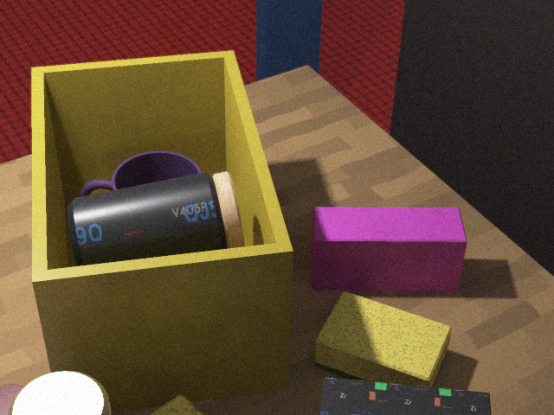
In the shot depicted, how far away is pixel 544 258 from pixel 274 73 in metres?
1.146

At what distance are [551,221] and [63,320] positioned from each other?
2.257 feet

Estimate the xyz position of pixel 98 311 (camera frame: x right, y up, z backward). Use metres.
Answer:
(-0.140, -0.082, -0.758)

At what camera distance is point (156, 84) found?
97.3 centimetres

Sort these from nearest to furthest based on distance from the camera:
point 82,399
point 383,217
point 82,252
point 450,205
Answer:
point 82,399, point 82,252, point 383,217, point 450,205

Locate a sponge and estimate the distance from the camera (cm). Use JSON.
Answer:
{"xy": [381, 343], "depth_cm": 85.9}

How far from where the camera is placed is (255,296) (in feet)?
2.560

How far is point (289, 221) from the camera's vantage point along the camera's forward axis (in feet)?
3.402

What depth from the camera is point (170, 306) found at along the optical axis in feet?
2.524

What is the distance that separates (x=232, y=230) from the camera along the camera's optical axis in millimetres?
811

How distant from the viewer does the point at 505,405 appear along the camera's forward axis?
85.6 centimetres

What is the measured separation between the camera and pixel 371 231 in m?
0.924

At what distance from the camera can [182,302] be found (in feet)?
2.522

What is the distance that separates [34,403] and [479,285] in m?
0.466

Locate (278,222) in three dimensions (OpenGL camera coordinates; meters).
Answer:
(0.001, -0.012, -0.780)

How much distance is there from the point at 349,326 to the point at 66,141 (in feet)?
1.166

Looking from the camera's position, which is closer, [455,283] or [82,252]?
[82,252]

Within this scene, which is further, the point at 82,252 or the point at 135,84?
the point at 135,84
